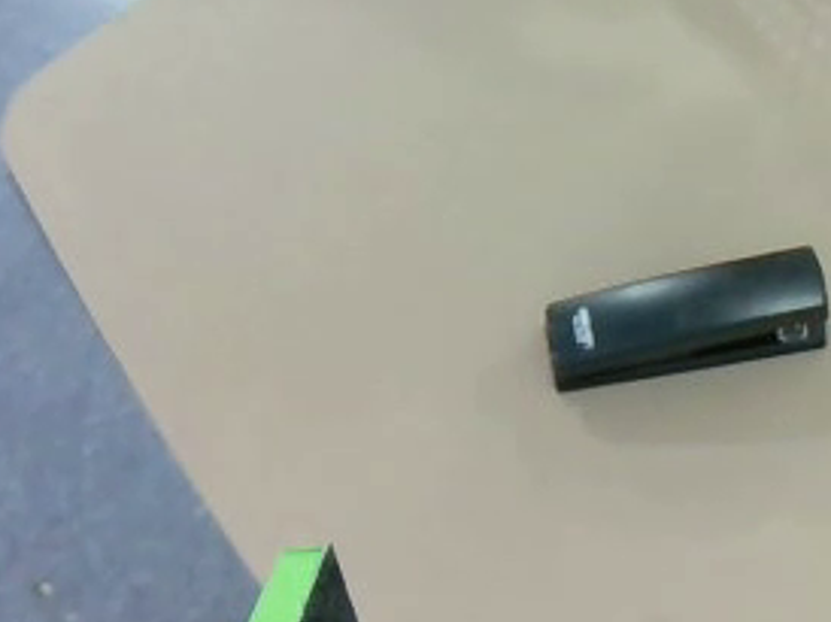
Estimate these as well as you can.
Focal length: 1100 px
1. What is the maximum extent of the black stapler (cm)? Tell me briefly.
11.3 cm.
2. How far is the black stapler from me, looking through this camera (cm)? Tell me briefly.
About 43.3 cm from the camera.
